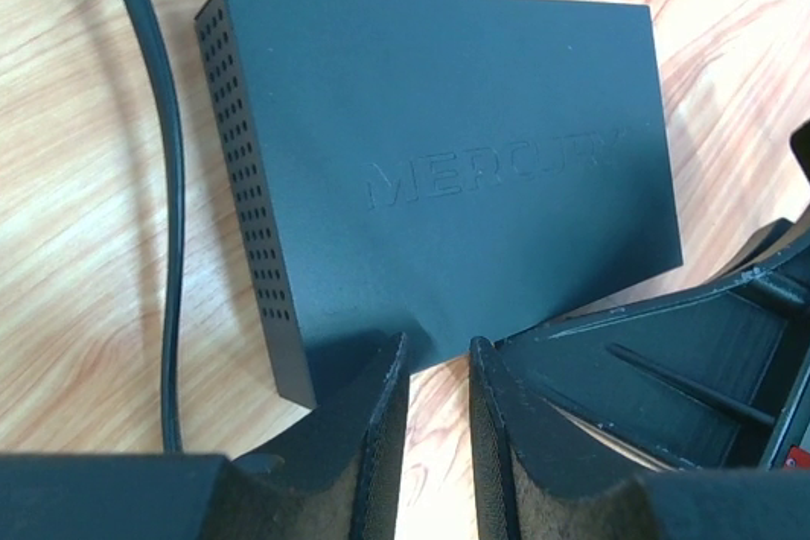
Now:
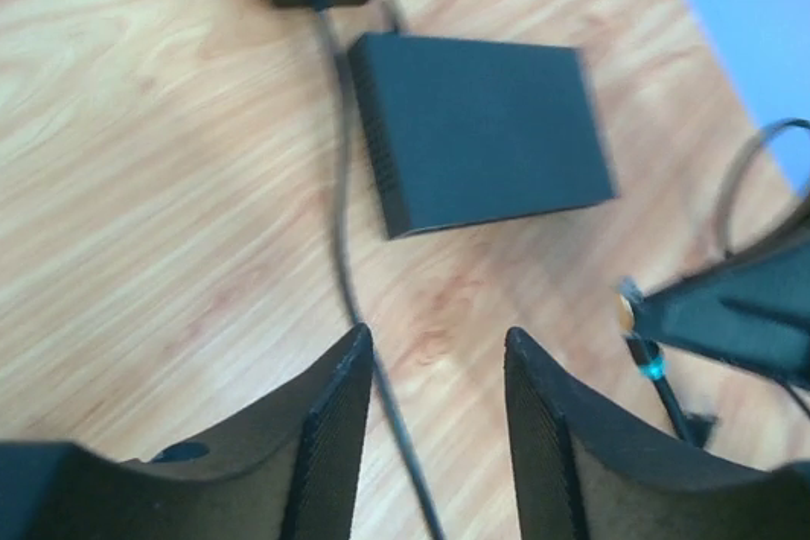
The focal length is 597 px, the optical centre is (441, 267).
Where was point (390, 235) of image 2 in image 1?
[279, 386]
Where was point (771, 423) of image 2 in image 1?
out of view
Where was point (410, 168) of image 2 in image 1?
[315, 282]
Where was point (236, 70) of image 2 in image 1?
out of view
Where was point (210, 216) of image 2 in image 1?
out of view
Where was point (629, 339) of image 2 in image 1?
moved
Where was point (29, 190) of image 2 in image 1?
out of view
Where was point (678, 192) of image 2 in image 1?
[746, 219]
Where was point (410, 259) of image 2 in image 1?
hidden
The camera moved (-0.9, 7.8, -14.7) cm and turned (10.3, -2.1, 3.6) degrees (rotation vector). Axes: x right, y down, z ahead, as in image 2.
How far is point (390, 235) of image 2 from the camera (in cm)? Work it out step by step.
Same point in image 1: (279, 386)
Lens distortion: small
Without the rotation = (279, 386) rotated by (-10.3, 2.1, -3.6) degrees = (306, 511)
Parallax in y = 511 − 235 = 276 px
Pixels from centre = 511 − 267 = 244 px
Depth = (focal length × move down − pixels from centre × move ahead) / parallax = (597 × 7.8 − 244 × (-14.7)) / 276 = (4656.6 − (-3586.8)) / 276 = 8243.4 / 276 = 29.9 cm
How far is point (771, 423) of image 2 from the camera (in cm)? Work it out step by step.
Same point in image 1: out of view, so can't triangulate
Depth ≈ 46.5 cm
